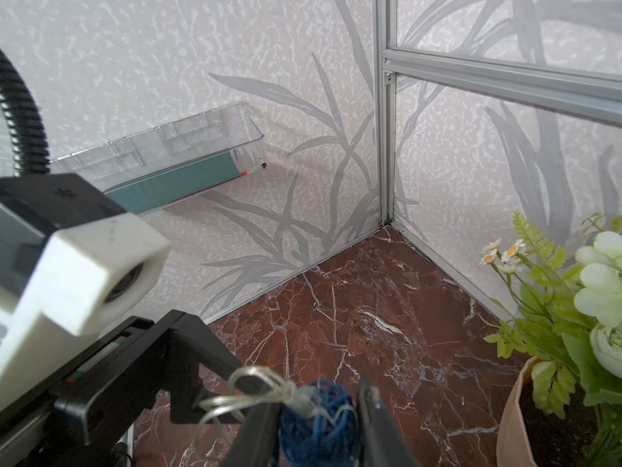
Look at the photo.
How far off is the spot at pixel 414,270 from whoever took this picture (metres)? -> 0.620 metres from the camera.
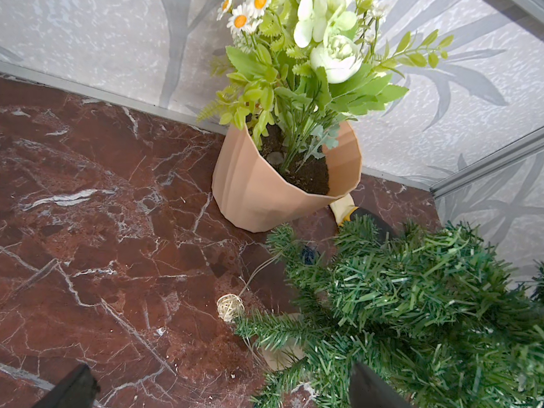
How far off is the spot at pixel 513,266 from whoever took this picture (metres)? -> 0.797 metres from the camera.
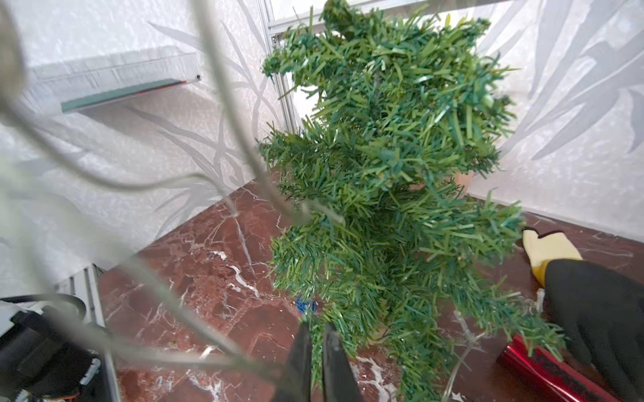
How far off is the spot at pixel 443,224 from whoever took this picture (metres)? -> 0.145 metres from the camera.
